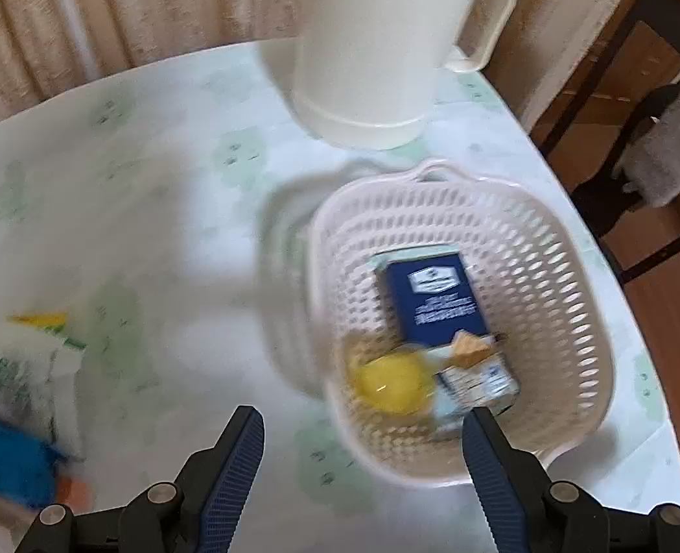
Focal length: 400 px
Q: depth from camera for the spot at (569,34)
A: 32.5 in
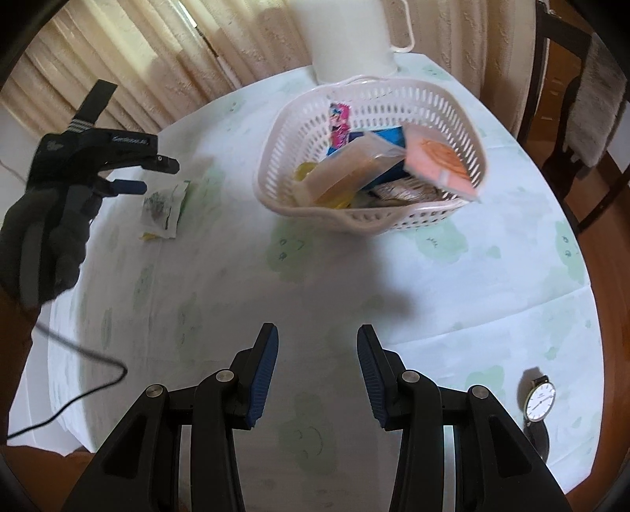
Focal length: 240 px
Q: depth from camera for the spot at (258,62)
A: 22.2 in
